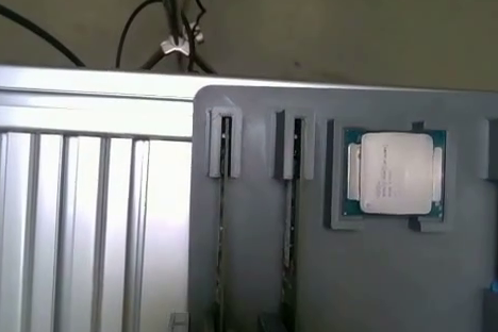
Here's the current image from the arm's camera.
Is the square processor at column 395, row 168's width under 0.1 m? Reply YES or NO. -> YES
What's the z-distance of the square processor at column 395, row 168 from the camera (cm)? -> The square processor at column 395, row 168 has a depth from the camera of 21.3 cm.
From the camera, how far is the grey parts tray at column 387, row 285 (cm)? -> The grey parts tray at column 387, row 285 appears at a camera distance of 22.6 cm.
